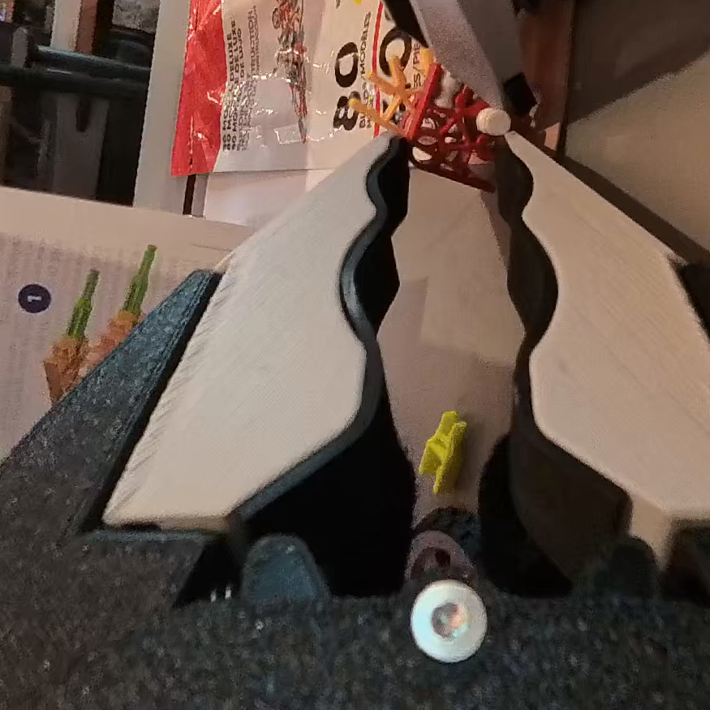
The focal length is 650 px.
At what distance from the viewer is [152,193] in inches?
19.64

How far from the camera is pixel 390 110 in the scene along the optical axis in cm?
18.7

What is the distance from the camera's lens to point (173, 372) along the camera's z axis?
0.085 metres

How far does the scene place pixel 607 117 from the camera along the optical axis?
0.411 ft

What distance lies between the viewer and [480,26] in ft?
0.363

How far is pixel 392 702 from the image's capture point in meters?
0.054

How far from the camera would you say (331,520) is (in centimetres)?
7.7

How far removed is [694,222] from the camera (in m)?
0.110
